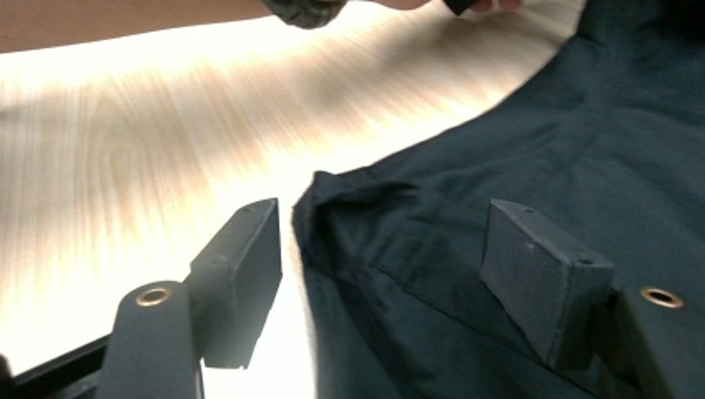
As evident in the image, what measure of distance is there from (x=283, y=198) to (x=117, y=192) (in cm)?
8.4

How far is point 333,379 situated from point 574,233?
0.311 feet

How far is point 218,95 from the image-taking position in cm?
20.7

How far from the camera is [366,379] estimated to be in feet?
0.354

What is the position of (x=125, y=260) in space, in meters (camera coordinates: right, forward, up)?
(-0.093, 0.148, -0.025)

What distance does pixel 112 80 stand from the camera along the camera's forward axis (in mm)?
230

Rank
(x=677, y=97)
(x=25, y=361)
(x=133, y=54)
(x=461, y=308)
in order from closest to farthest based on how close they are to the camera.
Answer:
(x=461, y=308)
(x=25, y=361)
(x=677, y=97)
(x=133, y=54)

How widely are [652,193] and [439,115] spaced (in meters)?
0.089

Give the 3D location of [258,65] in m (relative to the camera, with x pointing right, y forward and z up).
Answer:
(-0.057, 0.219, 0.081)

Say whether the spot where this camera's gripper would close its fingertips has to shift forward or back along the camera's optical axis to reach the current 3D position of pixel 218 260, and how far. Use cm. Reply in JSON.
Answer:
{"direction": "back", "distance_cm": 4.4}

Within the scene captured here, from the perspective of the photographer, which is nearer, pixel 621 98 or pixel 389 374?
pixel 389 374

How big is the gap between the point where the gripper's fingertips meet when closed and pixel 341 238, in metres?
0.022

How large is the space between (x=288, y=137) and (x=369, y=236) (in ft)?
0.251

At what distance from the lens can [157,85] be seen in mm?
220

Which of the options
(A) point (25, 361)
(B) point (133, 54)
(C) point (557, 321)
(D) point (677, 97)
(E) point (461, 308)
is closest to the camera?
(C) point (557, 321)

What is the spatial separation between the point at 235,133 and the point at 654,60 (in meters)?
0.199

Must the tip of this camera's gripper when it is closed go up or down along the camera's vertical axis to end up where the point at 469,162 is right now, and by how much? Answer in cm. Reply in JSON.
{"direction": "up", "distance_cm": 2.2}

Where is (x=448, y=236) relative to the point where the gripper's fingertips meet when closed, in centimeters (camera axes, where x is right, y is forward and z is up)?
(2.4, 0.9, -0.6)

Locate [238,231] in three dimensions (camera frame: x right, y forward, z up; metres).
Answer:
(-0.025, 0.080, -0.007)

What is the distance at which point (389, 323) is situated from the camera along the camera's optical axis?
112mm

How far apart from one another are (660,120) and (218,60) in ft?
0.765

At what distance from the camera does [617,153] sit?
14.2cm

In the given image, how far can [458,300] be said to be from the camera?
10.4 cm

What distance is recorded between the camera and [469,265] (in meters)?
0.115

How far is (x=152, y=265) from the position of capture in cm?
14.5

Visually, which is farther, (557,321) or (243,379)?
(243,379)

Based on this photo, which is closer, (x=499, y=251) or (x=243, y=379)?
(x=499, y=251)
